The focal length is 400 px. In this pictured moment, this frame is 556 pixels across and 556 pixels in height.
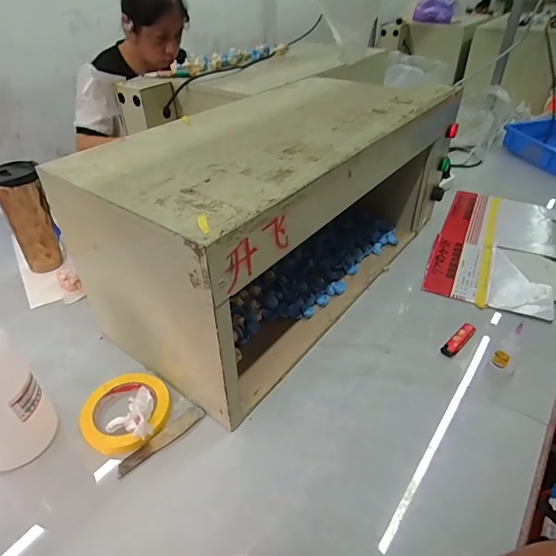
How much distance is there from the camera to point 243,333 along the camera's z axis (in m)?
0.606

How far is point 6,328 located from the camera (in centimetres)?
65.1

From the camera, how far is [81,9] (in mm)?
1872

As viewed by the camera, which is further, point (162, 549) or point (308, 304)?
point (308, 304)

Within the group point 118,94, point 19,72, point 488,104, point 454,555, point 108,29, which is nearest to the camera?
point 454,555

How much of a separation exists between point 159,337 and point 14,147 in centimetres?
186.3

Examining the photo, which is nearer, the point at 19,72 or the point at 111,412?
the point at 111,412

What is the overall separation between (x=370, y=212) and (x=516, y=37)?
0.722 meters

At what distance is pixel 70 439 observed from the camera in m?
0.494

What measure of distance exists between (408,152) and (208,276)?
17.22 inches

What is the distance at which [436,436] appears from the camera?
0.474m

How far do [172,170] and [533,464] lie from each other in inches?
21.12

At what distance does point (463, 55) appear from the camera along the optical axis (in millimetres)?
1359

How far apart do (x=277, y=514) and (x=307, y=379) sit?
18.4 centimetres

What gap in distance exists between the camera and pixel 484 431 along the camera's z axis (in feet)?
1.600

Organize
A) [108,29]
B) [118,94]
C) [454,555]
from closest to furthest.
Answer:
[454,555]
[118,94]
[108,29]

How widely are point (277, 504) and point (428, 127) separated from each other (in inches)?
23.80

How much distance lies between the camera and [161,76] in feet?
2.671

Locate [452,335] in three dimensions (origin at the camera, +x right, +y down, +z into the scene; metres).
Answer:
(0.267, 0.089, 0.612)

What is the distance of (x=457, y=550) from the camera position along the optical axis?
39.9cm

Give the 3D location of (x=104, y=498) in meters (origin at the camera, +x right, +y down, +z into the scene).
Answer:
(-0.193, 0.244, 0.443)

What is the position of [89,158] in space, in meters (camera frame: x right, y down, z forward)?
(-0.233, -0.147, 0.495)

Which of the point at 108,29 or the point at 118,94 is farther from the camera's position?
the point at 108,29
